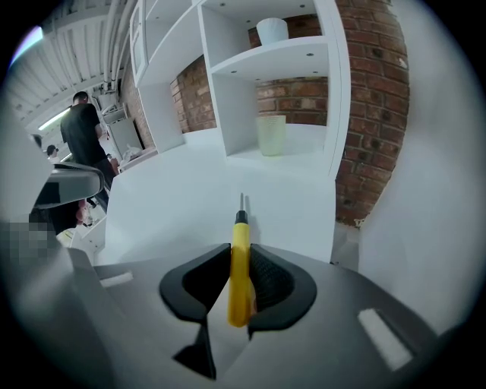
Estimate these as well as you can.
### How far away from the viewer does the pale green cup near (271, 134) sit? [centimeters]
25.8 cm

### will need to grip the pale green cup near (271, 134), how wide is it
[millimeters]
69 mm

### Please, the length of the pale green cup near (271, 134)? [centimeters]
10.0 cm

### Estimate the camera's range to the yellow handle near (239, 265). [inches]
3.9 in

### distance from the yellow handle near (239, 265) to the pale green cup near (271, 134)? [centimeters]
27.4 cm

